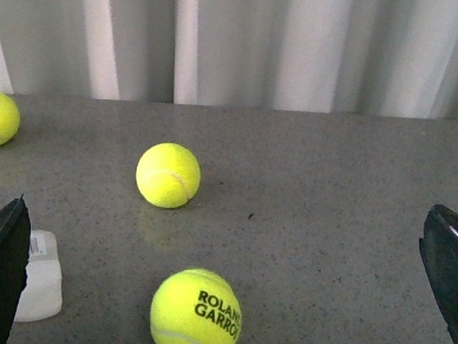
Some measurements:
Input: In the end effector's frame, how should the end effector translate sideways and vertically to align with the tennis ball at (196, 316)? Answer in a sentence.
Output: Go 0.3 centimetres right and 22.0 centimetres down.
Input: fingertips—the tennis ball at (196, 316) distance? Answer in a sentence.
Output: I'd put it at 25.9 centimetres.
